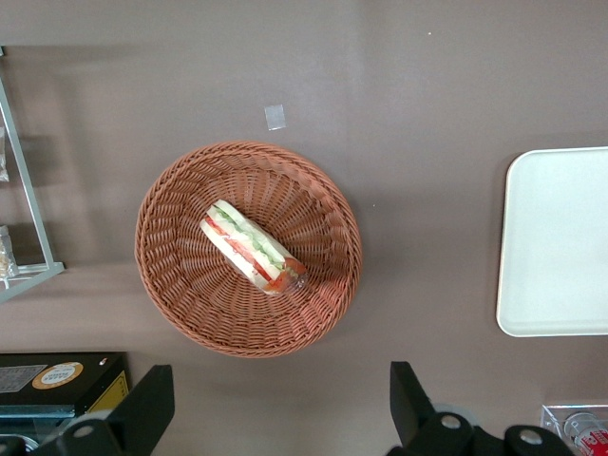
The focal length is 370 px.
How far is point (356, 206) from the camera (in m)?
0.509
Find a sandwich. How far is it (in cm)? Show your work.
Position in the image: (251, 247)
Endpoints: (235, 267), (267, 233)
Size in the image = sqrt((267 - 235)^2 + (267 - 233)^2) = 47 px
Physical size ≈ 5.5 cm
Depth = focal length * physical size / size in the image = 370 * 5.5 / 47 = 43.3 cm
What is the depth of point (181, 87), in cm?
48.5
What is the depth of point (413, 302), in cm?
53.8
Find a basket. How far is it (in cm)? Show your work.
Position in the image: (180, 285)
Endpoints: (135, 249), (361, 249)
Size in the image = 361 - 135 = 226 px
Physical size ≈ 29.6 cm
Depth = focal length * physical size / size in the image = 370 * 29.6 / 226 = 48.5 cm
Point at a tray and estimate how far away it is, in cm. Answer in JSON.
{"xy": [556, 242], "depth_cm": 50.0}
